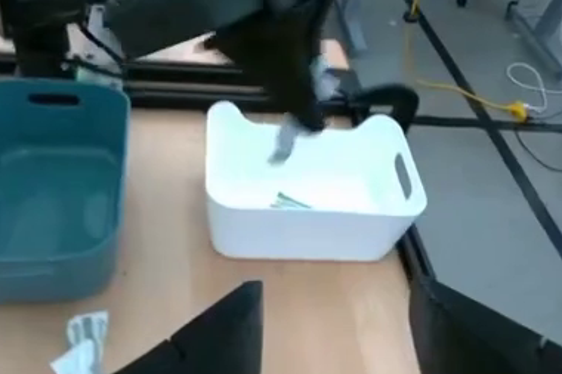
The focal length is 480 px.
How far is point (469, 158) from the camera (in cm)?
222.7
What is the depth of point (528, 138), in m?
2.446
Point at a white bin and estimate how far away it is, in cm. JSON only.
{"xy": [348, 175], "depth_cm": 53.2}
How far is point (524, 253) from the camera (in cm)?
184.8
